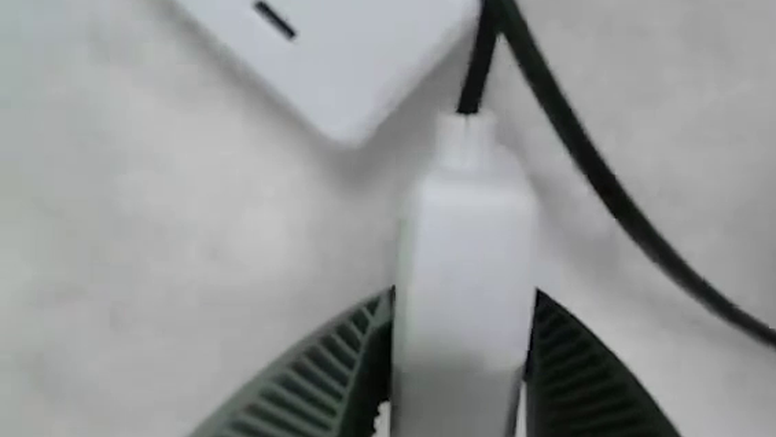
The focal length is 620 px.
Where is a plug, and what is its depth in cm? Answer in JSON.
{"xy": [463, 265], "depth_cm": 9.2}
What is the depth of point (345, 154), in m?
0.100
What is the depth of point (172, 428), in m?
0.127
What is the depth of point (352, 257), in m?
0.110
